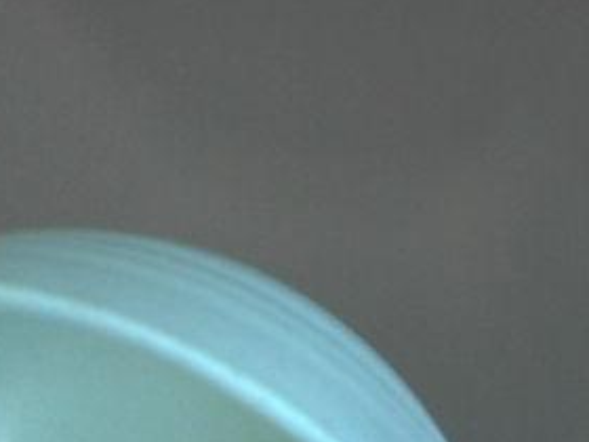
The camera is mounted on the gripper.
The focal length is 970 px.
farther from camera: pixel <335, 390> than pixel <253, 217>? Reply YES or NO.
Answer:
NO
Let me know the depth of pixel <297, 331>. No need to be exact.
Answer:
about 13 cm
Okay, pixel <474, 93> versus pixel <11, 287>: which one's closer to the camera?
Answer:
pixel <11, 287>
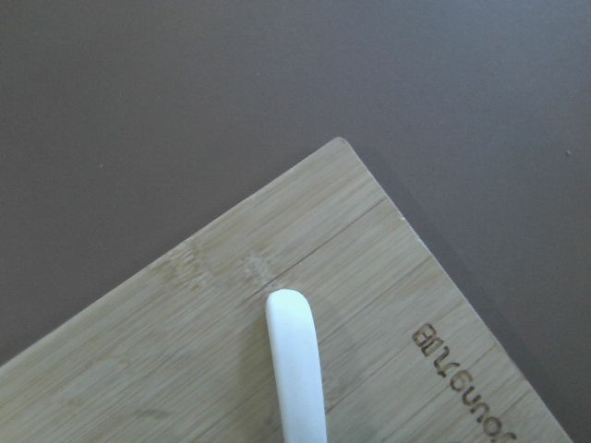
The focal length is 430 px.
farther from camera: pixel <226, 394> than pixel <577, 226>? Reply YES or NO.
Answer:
NO
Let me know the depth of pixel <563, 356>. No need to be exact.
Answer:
about 20 cm
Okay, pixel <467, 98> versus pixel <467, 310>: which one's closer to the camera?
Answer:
pixel <467, 310>
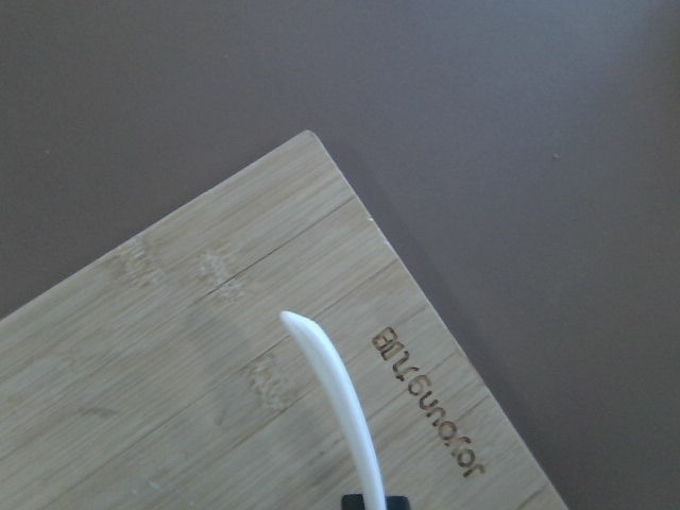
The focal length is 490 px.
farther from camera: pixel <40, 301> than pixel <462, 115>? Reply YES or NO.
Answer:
NO
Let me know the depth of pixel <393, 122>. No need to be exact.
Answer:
about 22 cm
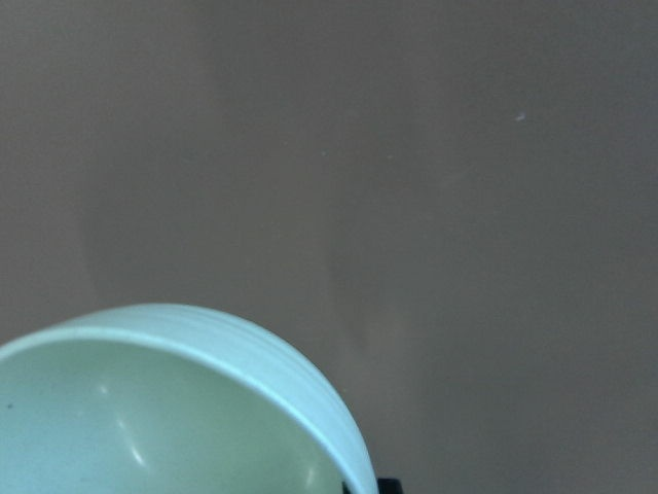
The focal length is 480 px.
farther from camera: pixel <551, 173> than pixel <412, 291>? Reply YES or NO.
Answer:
NO
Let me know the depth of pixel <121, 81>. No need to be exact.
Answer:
about 22 cm
